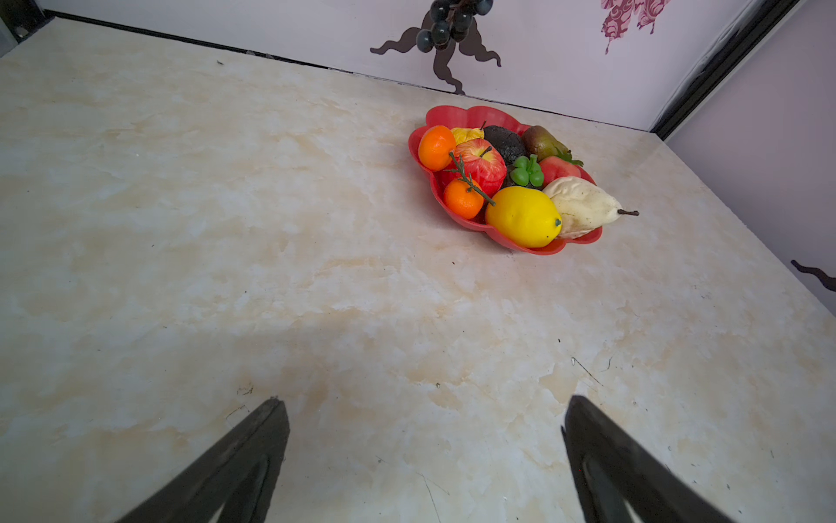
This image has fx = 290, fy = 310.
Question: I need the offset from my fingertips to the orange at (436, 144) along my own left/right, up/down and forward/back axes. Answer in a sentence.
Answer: Along the gripper's own axes, the orange at (436, 144) is offset from the fingertips by 1.6 cm to the right, 4.4 cm up and 25.1 cm forward.

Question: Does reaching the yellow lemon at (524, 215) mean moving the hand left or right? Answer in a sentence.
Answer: To reach the yellow lemon at (524, 215), the hand has to go right.

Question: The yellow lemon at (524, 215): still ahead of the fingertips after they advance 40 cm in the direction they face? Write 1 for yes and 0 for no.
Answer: 0

